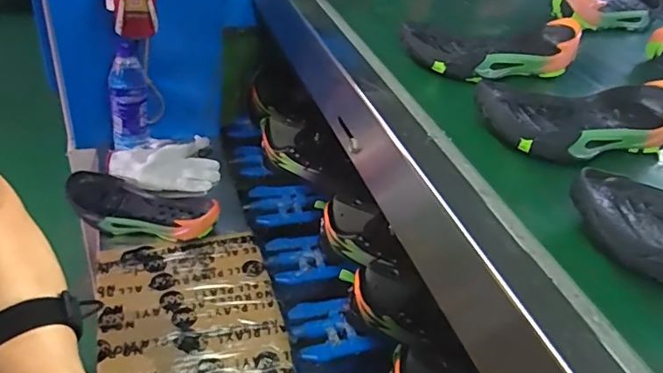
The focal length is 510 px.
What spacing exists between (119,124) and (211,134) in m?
0.202

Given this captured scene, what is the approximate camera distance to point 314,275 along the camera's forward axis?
86.7 cm

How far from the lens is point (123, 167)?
883 millimetres

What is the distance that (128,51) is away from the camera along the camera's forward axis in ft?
2.781

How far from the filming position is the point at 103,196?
2.773ft

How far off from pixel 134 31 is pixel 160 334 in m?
0.465

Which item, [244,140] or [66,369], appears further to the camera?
[244,140]

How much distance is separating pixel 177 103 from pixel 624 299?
0.854 metres

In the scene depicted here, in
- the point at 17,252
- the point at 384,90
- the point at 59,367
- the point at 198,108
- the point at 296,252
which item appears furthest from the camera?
the point at 198,108

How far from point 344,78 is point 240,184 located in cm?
51.9

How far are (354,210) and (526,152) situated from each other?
0.390 m

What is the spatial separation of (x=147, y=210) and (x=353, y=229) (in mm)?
341

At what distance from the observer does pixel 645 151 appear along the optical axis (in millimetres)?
512

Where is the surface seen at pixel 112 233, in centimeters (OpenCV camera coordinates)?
(-34.8, 7.4, 81.1)

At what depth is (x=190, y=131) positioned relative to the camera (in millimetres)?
1037

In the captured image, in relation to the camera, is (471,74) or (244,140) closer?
(471,74)

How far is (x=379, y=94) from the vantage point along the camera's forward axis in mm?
527

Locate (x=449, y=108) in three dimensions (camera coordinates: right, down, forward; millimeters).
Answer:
(134, -89, 583)

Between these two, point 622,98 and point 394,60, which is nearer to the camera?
point 622,98

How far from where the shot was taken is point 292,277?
33.43 inches

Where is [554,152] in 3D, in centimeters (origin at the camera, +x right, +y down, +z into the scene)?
(20.1, -3.1, 46.6)

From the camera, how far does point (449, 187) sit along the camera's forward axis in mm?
420

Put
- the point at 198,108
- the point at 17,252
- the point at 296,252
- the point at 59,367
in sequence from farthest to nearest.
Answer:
the point at 198,108
the point at 296,252
the point at 17,252
the point at 59,367
